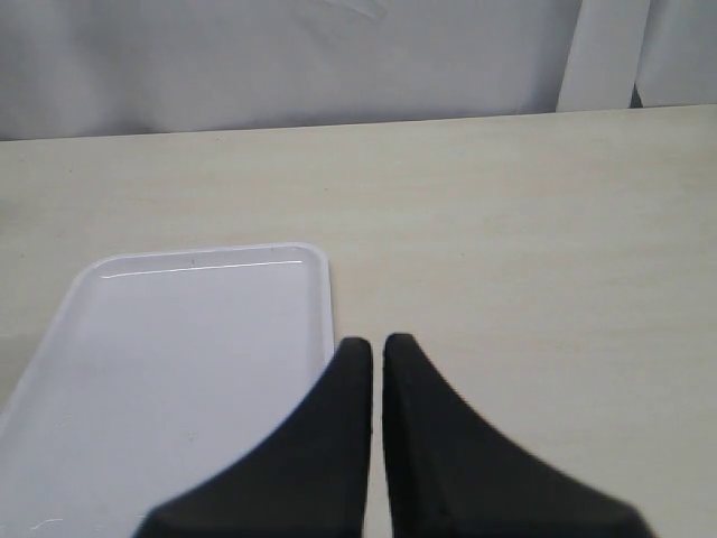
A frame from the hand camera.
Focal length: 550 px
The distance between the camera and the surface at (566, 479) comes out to 64 millimeters.
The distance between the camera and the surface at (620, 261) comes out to 445 millimeters.
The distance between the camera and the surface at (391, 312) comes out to 404 millimeters.
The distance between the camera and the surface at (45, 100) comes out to 692 millimeters.
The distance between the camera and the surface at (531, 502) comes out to 56 millimeters.
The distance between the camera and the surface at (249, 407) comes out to 336 millimeters.
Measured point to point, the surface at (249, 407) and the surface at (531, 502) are 301 millimeters apart.
